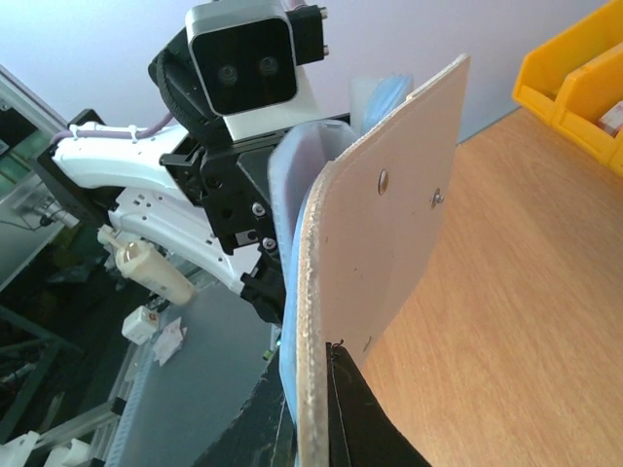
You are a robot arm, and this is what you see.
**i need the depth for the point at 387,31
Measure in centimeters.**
62.7 centimeters

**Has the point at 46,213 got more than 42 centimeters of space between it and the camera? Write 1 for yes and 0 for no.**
1

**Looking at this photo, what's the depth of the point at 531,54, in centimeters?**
57.3 centimeters

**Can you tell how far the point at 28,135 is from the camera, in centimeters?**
75.2 centimeters

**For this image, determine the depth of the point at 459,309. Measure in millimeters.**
457 millimeters

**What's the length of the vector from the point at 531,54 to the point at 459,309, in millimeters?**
410 millimeters

